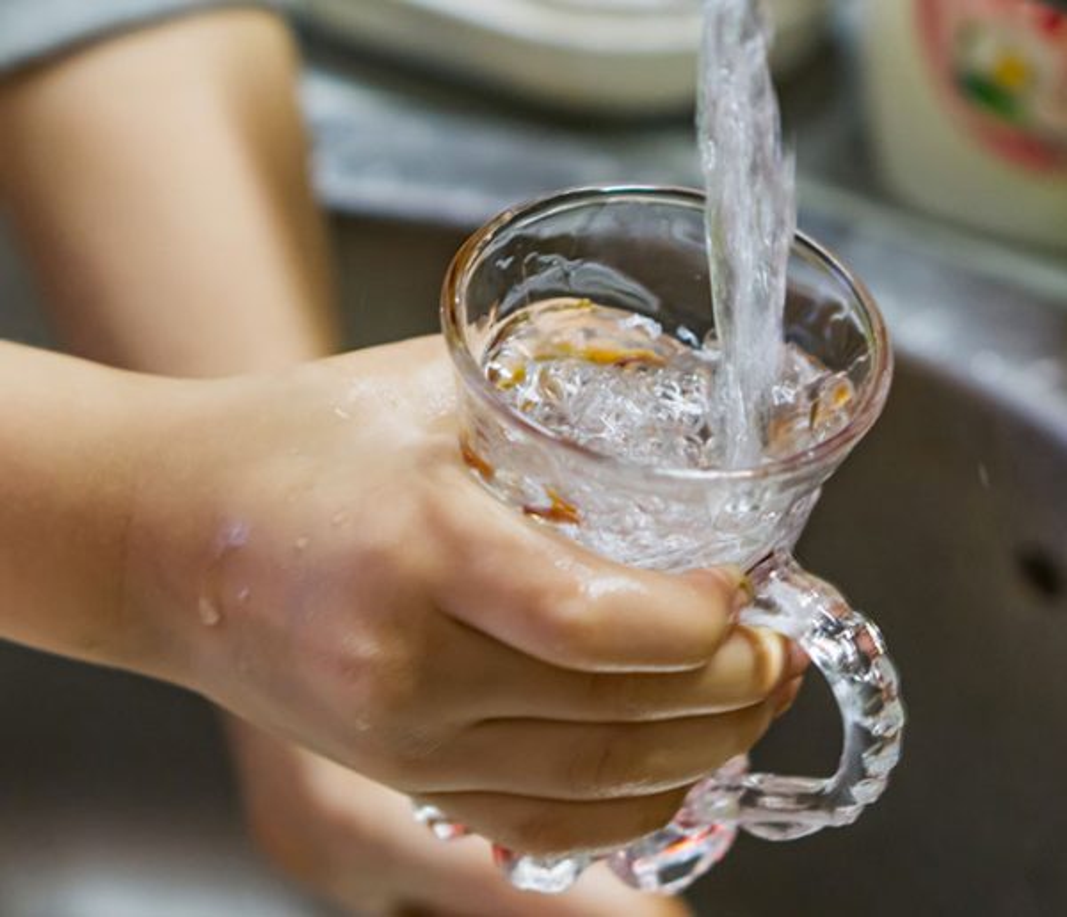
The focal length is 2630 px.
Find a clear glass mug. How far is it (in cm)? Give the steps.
Position in the image: (683, 503)
Edges: (587, 189), (790, 834)
Span in pixels = sqrt((790 - 587)^2 + (834 - 189)^2) = 676 px
True span: about 10.0 cm
Distance = focal length * true span / span in pixels = 2630 * 10.0 / 676 = 38.9 cm
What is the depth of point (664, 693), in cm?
38.5
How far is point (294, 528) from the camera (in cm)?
38.8
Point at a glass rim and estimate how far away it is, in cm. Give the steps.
Position in the image: (644, 470)
Edges: (445, 285), (882, 398)
Span in pixels = sqrt((882 - 445)^2 + (398 - 285)^2) = 451 px
True span: about 6.5 cm
Distance = focal length * true span / span in pixels = 2630 * 6.5 / 451 = 37.9 cm
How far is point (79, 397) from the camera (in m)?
0.424
